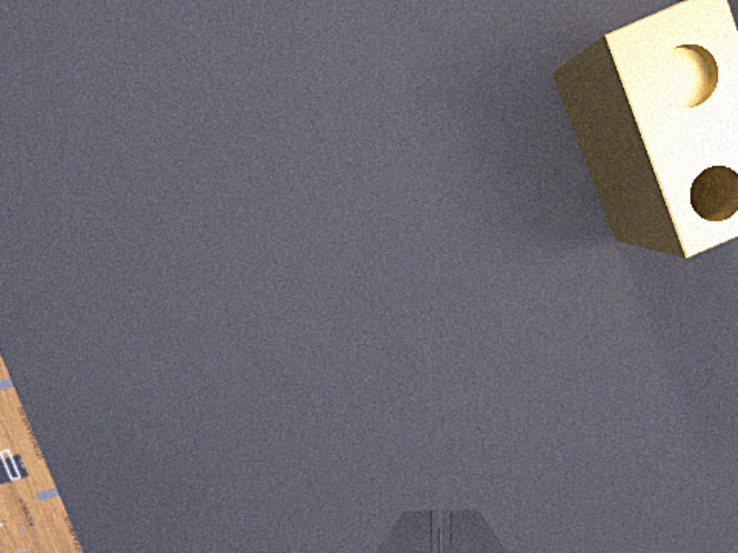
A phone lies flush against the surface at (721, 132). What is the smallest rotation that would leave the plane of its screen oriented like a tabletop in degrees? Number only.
0
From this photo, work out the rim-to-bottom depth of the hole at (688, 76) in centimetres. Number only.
0.5
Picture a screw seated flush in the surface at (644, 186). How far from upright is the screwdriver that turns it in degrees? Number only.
90
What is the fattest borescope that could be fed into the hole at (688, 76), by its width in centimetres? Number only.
1.6
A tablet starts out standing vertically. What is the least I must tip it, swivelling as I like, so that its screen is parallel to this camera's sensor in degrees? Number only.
81
